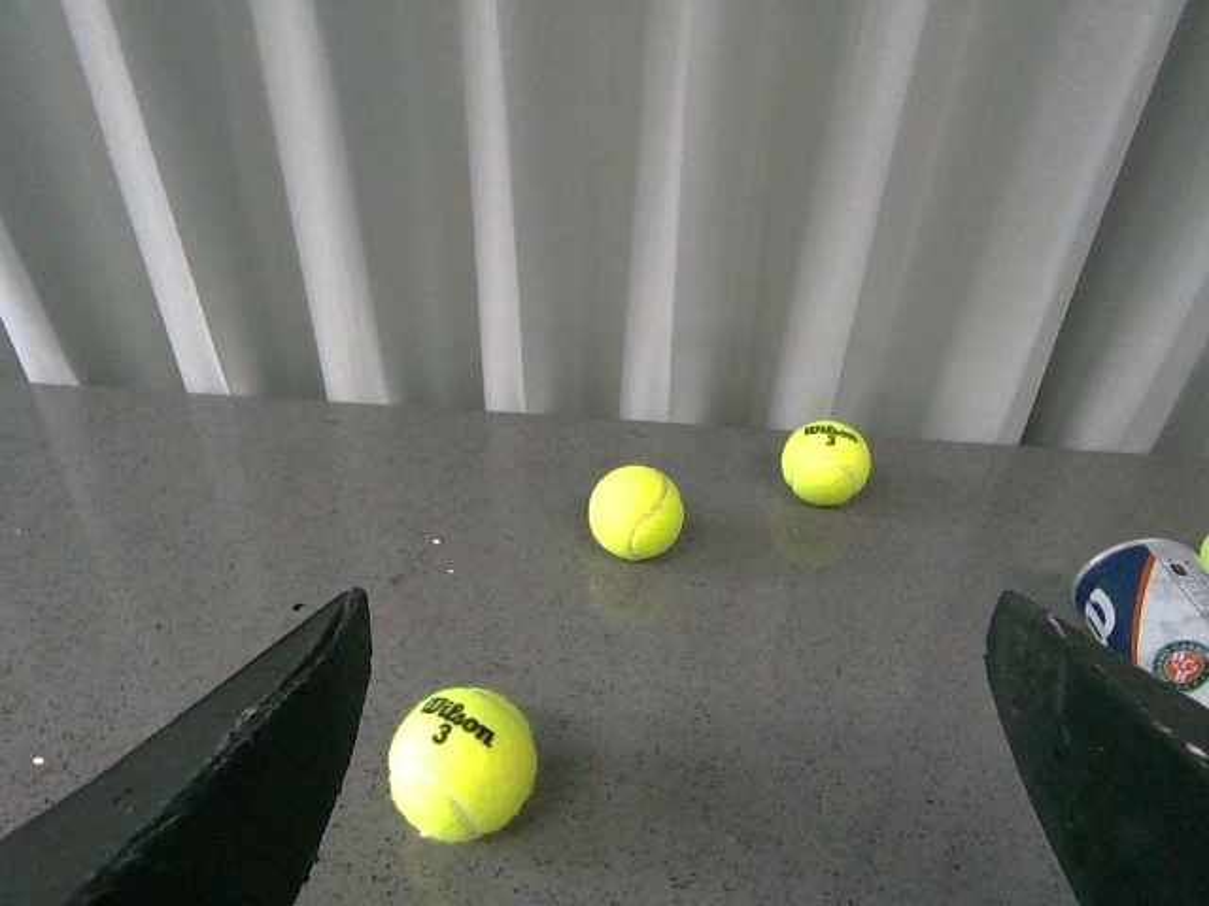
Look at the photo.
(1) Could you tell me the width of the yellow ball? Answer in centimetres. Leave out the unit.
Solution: 6.6
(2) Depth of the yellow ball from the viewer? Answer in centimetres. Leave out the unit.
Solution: 32.1
